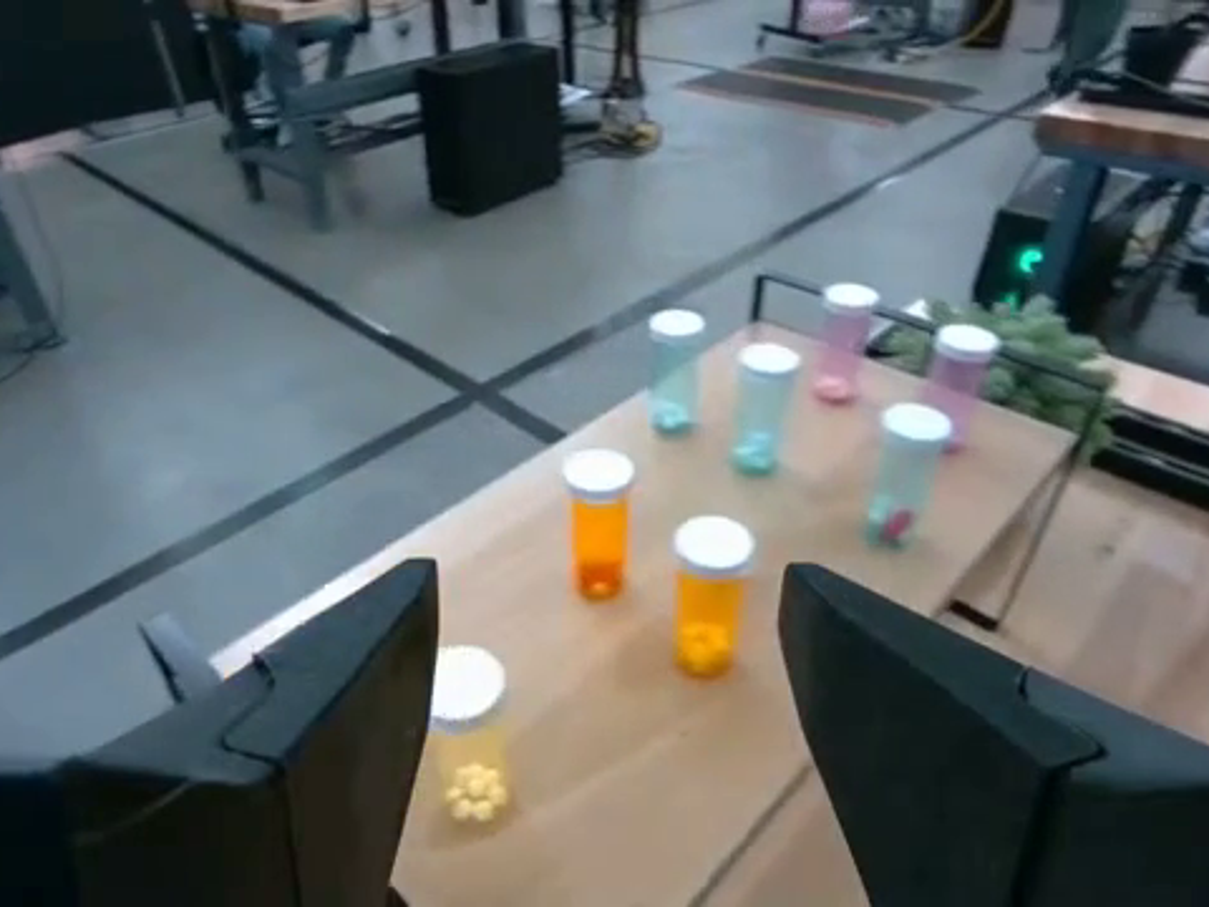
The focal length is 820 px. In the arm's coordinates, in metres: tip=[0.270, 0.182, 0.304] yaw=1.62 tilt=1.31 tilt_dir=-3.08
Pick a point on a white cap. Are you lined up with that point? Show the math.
White cap: at (711, 537)
Where the gripper would land if it went straight down: below the image
Error right in the image ~ 0.039 m
Error up in the image ~ 0.138 m
Image right, in the arm's axes = (cos(yaw), sin(yaw)) = (cos(1.62), sin(1.62)) = (-0.049, 0.999)
Image up, in the arm's axes = (-sin(yaw), cos(yaw)) = (-0.999, -0.049)
Move = error right * image right + error up * image up = 0.039 * (-0.049, 0.999) + 0.138 * (-0.999, -0.049) = (-0.140, 0.032) m
Goal = tip + move = (0.270, 0.182) + (-0.140, 0.032) = (0.130, 0.214) m
Distance to move = sqrt((-0.140)**2 + 0.032**2) = 0.144 m
Lined up (within 0.02 m)? 0.144 >= 0.02, so no
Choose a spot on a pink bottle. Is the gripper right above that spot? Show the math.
Pink bottle: at (845, 298)
Where the gripper would land if it went straight down: below the image
Error right in the image ~ 0.137 m
Error up in the image ~ 0.322 m
Image right, in the arm's axes = (cos(yaw), sin(yaw)) = (cos(1.62), sin(1.62)) = (-0.049, 0.999)
Image up, in the arm's axes = (-sin(yaw), cos(yaw)) = (-0.999, -0.049)
Move = error right * image right + error up * image up = 0.137 * (-0.049, 0.999) + 0.322 * (-0.999, -0.049) = (-0.328, 0.121) m
Goal = tip + move = (0.270, 0.182) + (-0.328, 0.121) = (-0.058, 0.303) m
Distance to move = sqrt((-0.328)**2 + 0.121**2) = 0.350 m
Lined up (within 0.02 m)? 0.350 >= 0.02, so no
